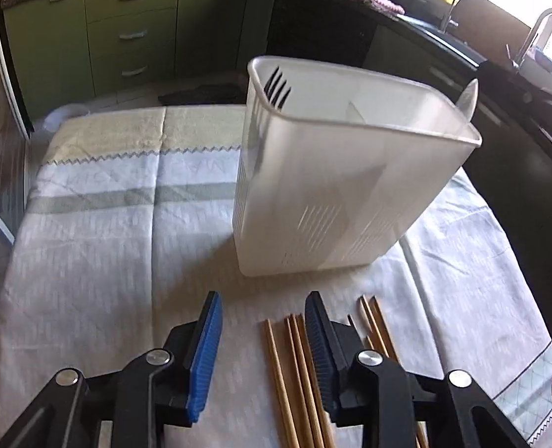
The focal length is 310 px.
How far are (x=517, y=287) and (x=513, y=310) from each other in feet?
0.14

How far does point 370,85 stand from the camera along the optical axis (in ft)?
0.57

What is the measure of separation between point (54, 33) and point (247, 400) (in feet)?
5.17

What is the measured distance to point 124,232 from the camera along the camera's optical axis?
0.24 m

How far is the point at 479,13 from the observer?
0.85 metres

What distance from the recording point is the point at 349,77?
0.555 feet

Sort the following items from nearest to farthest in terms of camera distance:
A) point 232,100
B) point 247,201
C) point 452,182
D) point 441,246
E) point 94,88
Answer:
1. point 247,201
2. point 441,246
3. point 452,182
4. point 94,88
5. point 232,100

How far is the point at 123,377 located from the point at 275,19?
5.104 ft

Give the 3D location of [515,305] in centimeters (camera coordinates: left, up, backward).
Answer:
(-30.2, -10.0, -28.5)

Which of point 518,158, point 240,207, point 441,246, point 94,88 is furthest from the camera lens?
point 94,88

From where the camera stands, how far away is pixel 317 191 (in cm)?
16.3

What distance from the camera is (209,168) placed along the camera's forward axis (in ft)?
1.01

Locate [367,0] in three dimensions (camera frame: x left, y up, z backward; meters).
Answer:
(-0.336, 0.792, -0.833)

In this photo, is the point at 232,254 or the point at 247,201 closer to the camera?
the point at 247,201

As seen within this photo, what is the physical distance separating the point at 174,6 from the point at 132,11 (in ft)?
0.72

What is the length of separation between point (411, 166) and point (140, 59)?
1627 mm

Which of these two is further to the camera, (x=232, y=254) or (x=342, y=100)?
(x=232, y=254)

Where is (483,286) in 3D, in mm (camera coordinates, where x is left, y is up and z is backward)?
(-244, -72, -292)

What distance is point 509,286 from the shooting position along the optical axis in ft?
0.98

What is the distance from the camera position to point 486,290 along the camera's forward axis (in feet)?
0.95

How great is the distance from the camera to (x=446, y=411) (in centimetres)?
6.0

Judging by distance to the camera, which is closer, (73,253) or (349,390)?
(349,390)

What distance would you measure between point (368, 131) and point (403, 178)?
52 millimetres
